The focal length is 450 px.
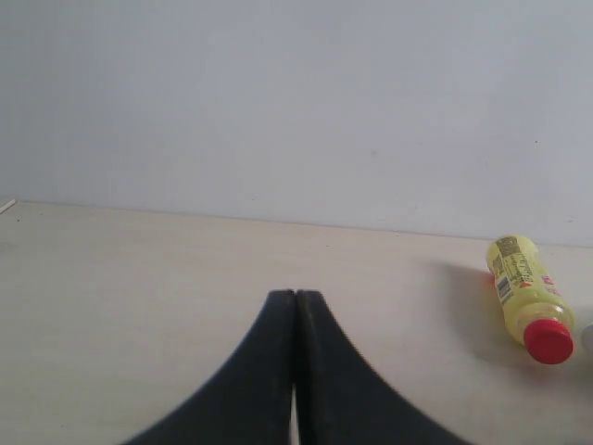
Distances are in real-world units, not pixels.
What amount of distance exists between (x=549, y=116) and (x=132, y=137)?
0.585 metres

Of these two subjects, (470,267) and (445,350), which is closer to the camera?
(445,350)

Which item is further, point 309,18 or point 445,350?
point 309,18

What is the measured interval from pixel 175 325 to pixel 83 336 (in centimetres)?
8.3

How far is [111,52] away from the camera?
1.950 ft

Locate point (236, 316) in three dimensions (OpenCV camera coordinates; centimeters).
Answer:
(-6.1, 12.1, 48.2)

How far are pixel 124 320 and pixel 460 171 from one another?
49.7 cm

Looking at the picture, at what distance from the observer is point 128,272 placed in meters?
0.540

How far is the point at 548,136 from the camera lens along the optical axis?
65.8 centimetres

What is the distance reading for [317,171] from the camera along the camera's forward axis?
673mm

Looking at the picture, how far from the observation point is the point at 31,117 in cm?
63.0

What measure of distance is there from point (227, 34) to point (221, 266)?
0.295 m

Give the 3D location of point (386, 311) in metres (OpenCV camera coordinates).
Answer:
(0.104, 0.124, 0.516)

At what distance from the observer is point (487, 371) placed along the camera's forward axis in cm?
44.2

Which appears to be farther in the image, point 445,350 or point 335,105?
point 335,105

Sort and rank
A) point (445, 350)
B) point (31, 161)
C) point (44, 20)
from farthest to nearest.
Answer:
point (31, 161) → point (44, 20) → point (445, 350)

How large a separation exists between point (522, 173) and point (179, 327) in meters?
0.532

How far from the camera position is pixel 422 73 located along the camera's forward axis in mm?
614

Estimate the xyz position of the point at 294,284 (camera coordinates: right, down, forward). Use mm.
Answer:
(-1, 99, 549)

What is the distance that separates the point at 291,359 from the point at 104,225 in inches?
24.05

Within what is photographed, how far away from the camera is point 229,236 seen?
647mm

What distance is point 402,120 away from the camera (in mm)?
643

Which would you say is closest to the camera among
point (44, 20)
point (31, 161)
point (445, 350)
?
point (445, 350)
